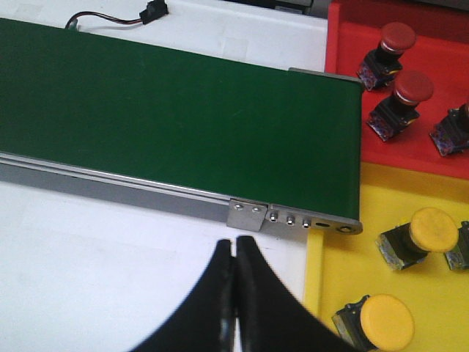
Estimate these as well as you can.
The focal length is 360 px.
1. Is the gripper located right or left of the red button at (x=398, y=36) in the camera view?
[a] left [b] right
[a] left
2. Compared with the yellow tray at (x=347, y=269), is the yellow button at (x=434, y=230) further right or left in the photo?
[a] left [b] right
[b] right
3. Would a 20 cm advance along the gripper axis move the fingertips beyond the level of the red button at (x=398, y=36)?
[a] No [b] Yes
[a] No
4. To get the yellow tray at (x=347, y=269) to the red button at (x=398, y=36), which way does it have to go in the frame: down or up?
[a] down [b] up
[b] up
